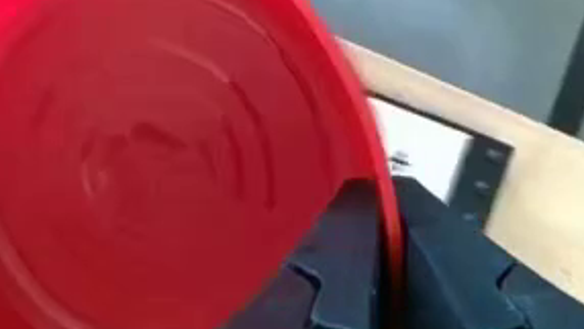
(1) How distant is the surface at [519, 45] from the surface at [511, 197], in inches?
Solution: 35.5 inches
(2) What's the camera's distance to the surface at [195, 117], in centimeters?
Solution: 14.1 centimeters
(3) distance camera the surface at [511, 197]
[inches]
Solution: 15.3 inches
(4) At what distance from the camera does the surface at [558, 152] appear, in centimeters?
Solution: 39.0 centimeters
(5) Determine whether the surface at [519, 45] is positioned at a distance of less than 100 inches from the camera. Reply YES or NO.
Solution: YES
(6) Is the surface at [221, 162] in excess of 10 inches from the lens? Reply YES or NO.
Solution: NO
